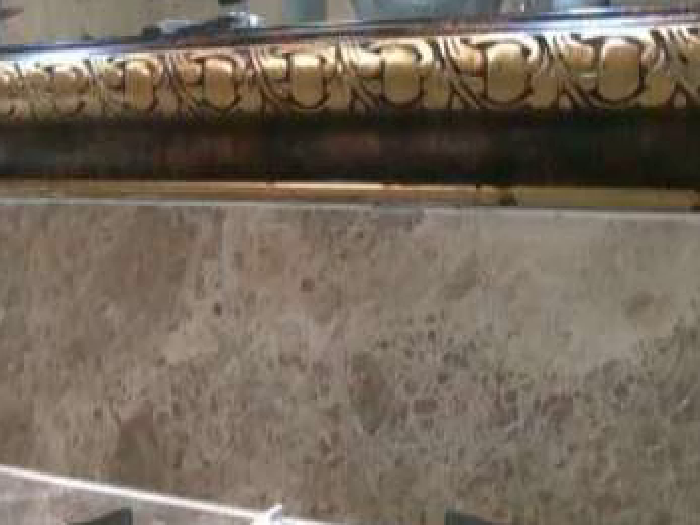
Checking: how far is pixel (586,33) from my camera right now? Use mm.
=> That's 262 mm.
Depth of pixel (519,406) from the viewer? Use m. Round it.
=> About 0.30 m.
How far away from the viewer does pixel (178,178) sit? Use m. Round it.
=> It's about 0.31 m away.
